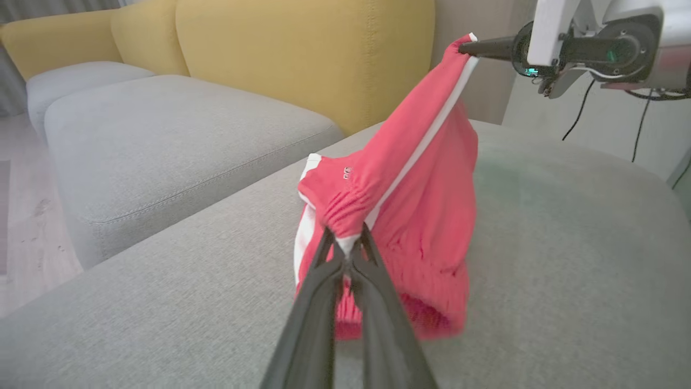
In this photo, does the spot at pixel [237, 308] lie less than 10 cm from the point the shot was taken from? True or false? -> false
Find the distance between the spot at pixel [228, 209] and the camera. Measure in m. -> 0.31 m
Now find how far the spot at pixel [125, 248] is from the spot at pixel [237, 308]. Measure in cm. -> 31 cm
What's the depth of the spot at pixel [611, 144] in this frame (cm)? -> 78 cm
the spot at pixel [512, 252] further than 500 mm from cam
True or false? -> false
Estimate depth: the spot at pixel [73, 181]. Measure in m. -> 0.44 m
